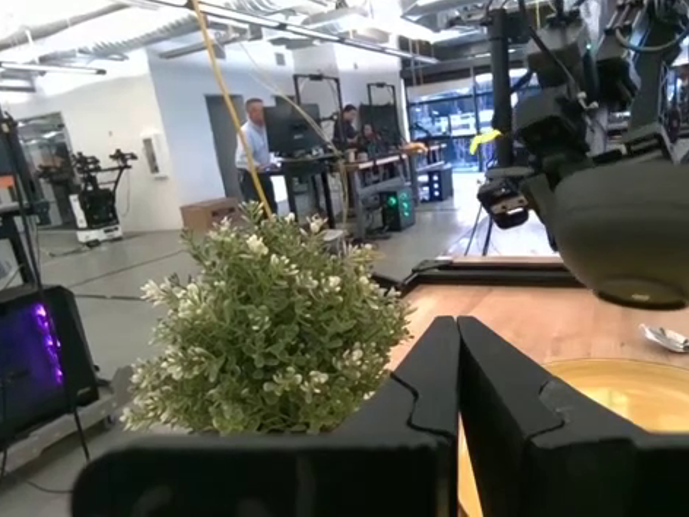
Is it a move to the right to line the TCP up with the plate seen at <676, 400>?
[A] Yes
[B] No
[A] Yes
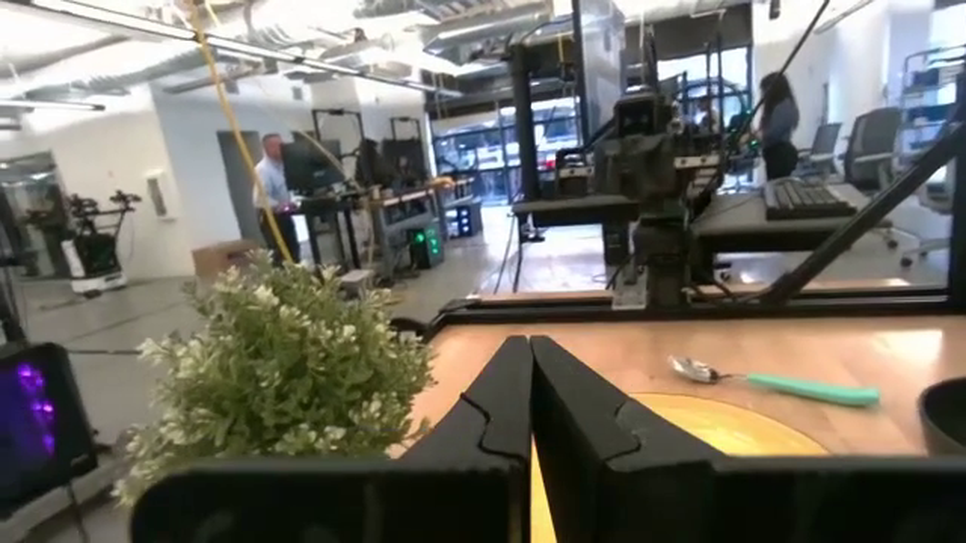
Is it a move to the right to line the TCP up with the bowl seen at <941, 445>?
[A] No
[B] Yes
[B] Yes
